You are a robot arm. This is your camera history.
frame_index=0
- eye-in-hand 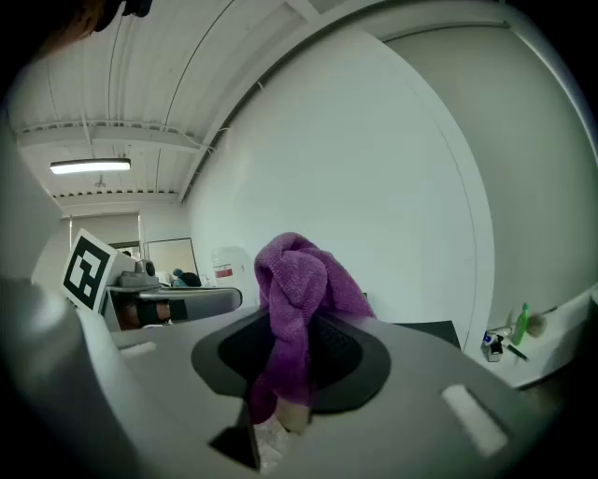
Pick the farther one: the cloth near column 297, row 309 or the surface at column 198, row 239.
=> I think the surface at column 198, row 239.
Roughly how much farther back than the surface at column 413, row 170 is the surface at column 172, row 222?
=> 196.6cm behind.
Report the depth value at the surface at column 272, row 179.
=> It's roughly 96.7cm from the lens.
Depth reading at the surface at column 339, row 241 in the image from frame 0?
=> It's about 72.5cm away.
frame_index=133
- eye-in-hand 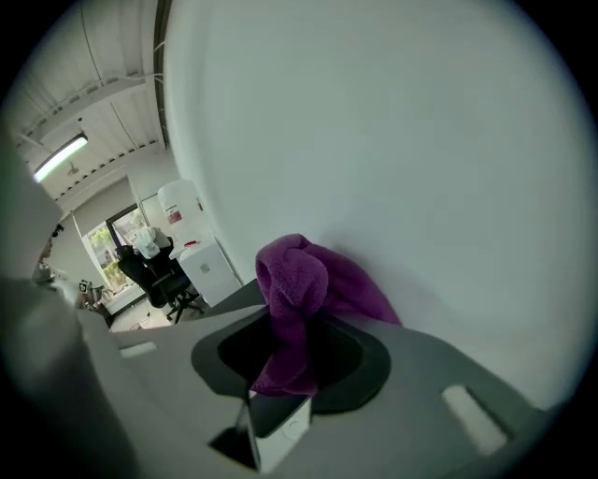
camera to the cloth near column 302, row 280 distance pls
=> 9.0cm, roughly.
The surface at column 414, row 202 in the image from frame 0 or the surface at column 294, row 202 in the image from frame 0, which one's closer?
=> The surface at column 414, row 202 in the image from frame 0, it seems.
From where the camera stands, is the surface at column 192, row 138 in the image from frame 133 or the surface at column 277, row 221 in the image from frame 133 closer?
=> Looks like the surface at column 277, row 221 in the image from frame 133.
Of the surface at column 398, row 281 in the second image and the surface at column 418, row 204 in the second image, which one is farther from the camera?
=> The surface at column 398, row 281 in the second image is more distant.
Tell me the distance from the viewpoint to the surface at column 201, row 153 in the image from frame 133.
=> Close to 35.7cm.
